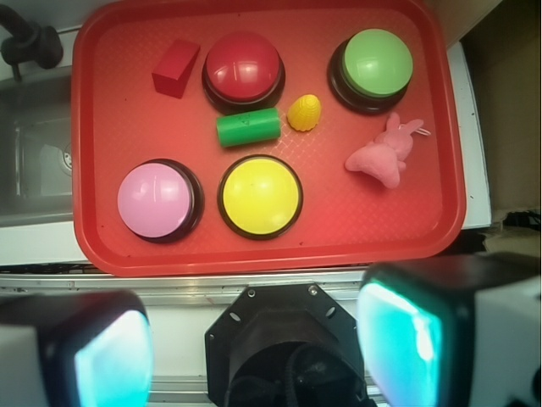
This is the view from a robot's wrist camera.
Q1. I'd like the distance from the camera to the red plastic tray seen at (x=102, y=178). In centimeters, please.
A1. The red plastic tray seen at (x=102, y=178) sits about 29.4 cm away.

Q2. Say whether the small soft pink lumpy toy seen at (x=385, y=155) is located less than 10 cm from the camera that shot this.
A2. No.

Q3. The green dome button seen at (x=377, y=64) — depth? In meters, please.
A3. 0.266 m from the camera.

